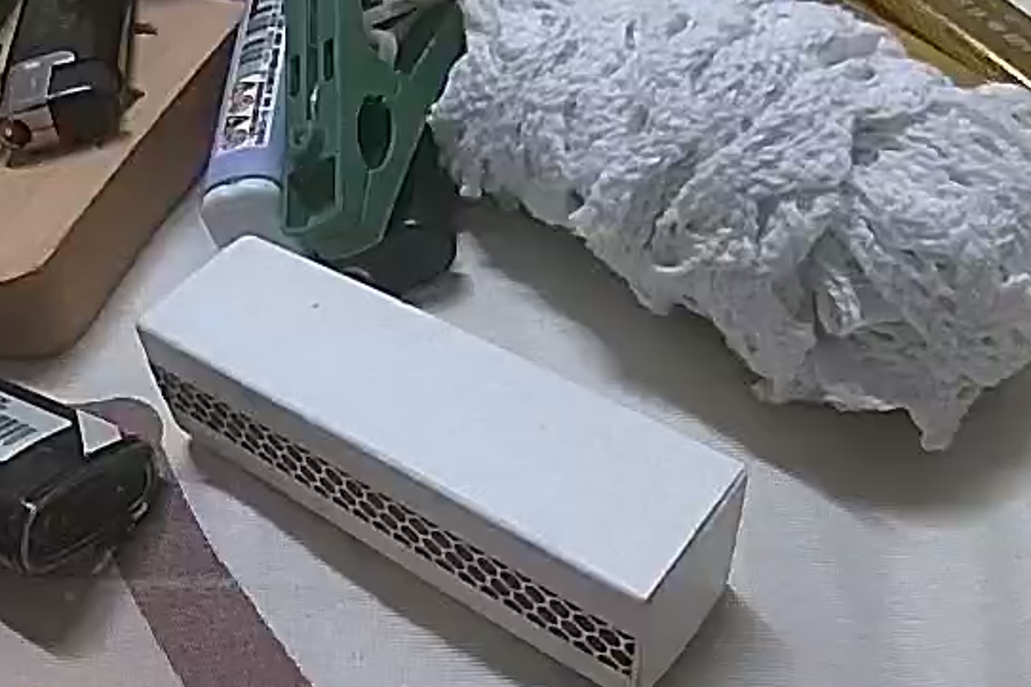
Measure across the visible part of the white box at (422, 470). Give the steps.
Real span: about 2.4 cm
Endpoints: (377, 549), (495, 345)
Span in the image = sqrt((495 - 377)^2 + (549 - 345)^2) = 236 px
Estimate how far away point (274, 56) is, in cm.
15.5
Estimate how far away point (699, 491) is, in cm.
10.3
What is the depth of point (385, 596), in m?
0.123
